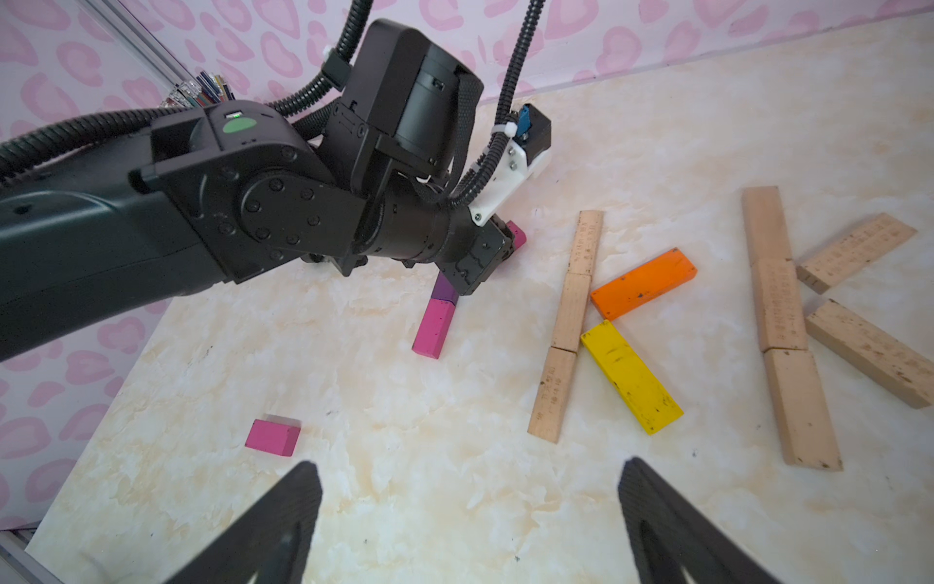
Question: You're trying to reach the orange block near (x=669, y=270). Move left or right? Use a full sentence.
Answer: To reach the orange block near (x=669, y=270), the hand has to go right.

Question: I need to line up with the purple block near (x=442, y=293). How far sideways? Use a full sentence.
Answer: The side offset from the fingertips to the purple block near (x=442, y=293) works out to 2.6 cm left.

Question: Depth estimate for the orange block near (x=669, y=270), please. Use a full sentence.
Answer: From the viewpoint of this photo, the orange block near (x=669, y=270) is 30.3 cm away.

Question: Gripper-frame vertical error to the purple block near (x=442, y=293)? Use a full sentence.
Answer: The up/down move of the end effector in its own frame that lines it up with the purple block near (x=442, y=293) is 8.1 cm down.

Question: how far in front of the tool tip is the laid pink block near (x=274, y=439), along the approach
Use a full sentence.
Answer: Depth-wise, along the approach, the laid pink block near (x=274, y=439) lies in front of the fingers by 19.6 cm.

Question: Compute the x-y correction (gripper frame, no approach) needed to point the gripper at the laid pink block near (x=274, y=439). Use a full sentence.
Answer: The in-plane displacement from the gripper axis to the laid pink block near (x=274, y=439) amounts to 21.5 cm left and 21.4 cm down.

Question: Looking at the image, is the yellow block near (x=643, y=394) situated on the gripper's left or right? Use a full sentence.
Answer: To reach the yellow block near (x=643, y=394), the hand has to go right.

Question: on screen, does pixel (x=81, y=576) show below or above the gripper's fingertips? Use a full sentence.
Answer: Pixel (x=81, y=576) appears below the gripper's fingertips in the frame.

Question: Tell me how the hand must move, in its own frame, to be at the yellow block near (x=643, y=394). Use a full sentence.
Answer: The TCP reaches the yellow block near (x=643, y=394) after a tool-frame translation of 14.6 cm right, 10.0 cm down and 14.3 cm forward.

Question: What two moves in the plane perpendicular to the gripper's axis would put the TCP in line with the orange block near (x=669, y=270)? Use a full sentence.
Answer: The alignment correction needed for the orange block near (x=669, y=270) in the end effector's frame is 18.9 cm right and 3.0 cm down.

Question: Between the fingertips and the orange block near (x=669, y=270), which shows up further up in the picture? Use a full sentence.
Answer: The orange block near (x=669, y=270) is further up in the picture.

